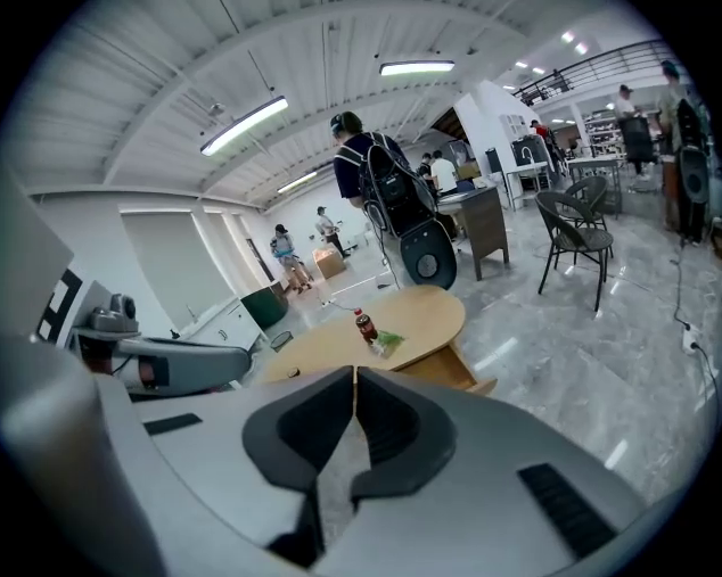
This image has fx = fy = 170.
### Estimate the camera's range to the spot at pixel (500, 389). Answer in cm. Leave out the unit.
64.1

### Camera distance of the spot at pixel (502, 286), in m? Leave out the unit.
1.224

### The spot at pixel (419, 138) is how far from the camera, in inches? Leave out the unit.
165.7

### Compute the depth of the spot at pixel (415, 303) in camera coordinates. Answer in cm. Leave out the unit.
81.6

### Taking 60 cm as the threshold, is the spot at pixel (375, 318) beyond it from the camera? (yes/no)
yes

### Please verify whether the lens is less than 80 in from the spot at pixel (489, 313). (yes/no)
yes

